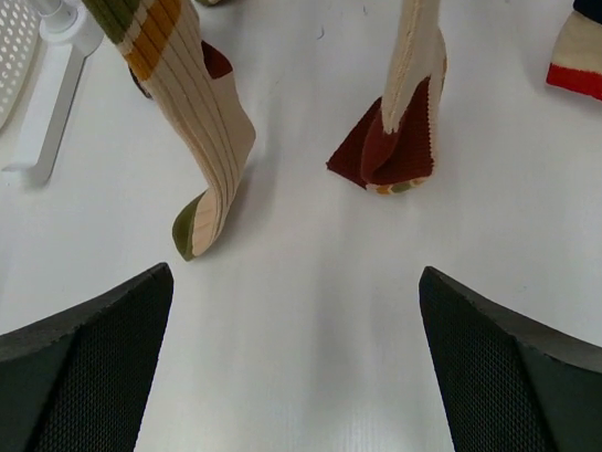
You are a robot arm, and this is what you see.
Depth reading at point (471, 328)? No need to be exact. Roughly 104 mm.
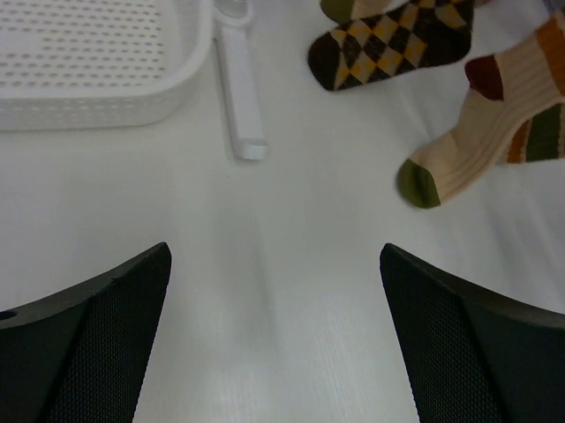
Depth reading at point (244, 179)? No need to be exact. Roughly 353 mm.
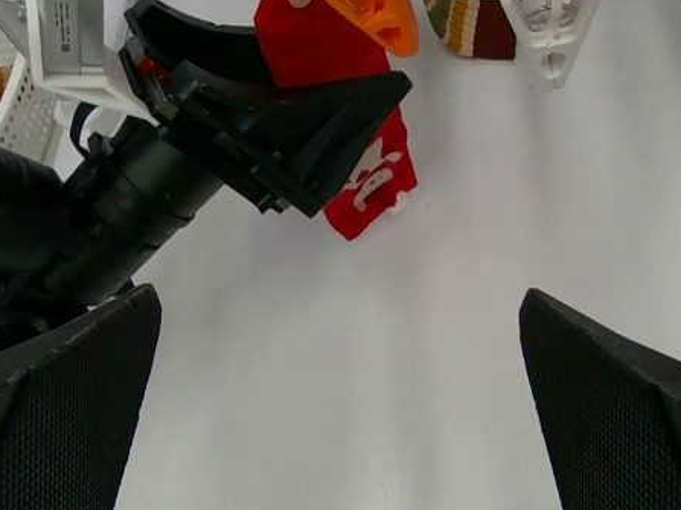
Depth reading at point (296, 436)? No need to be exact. Roughly 440 mm.
